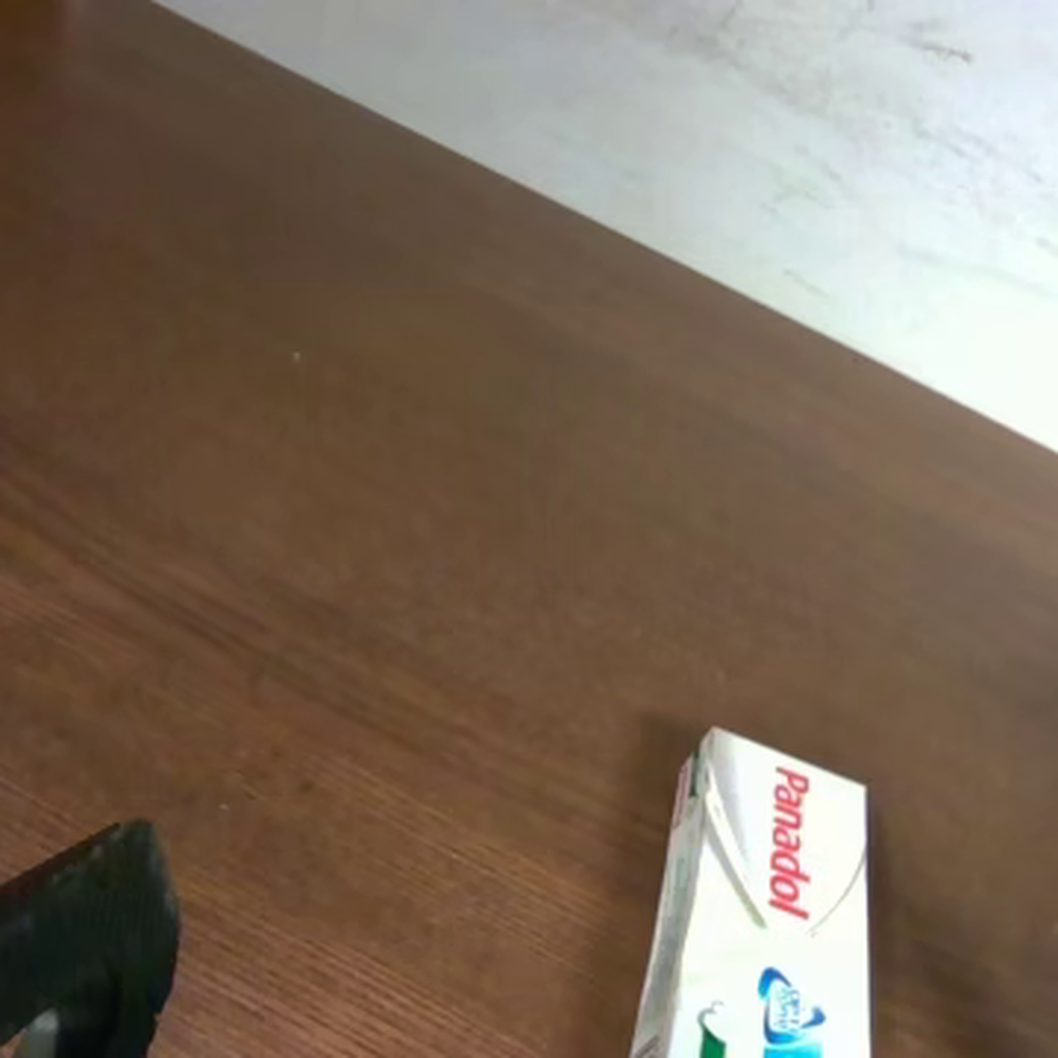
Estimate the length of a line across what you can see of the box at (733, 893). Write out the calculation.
Real size ≈ 5.4 cm
Opposite edges: (662, 893), (865, 893)
Size in the image = 865 - 662 = 203 px
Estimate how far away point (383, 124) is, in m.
0.604
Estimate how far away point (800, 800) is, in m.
0.271
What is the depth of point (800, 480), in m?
0.460
